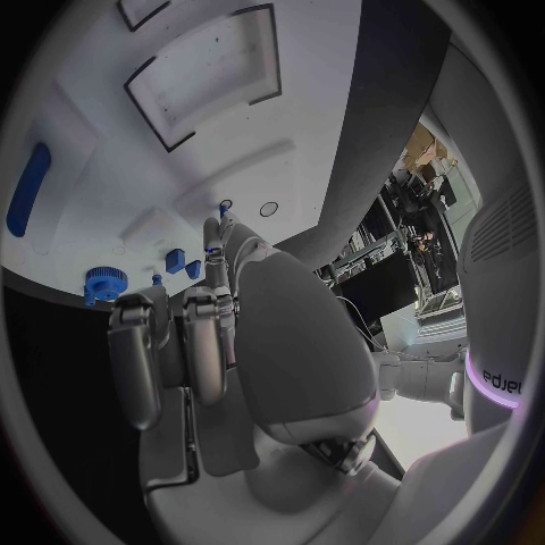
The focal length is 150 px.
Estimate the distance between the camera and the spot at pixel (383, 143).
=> 13.9 cm
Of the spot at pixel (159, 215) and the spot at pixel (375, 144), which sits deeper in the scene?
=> the spot at pixel (375, 144)
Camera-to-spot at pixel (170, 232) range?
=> 13.9 cm
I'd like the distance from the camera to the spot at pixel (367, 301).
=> 119.4 cm
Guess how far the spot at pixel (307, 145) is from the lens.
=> 11.7 cm
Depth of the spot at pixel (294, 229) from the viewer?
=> 25.4 cm
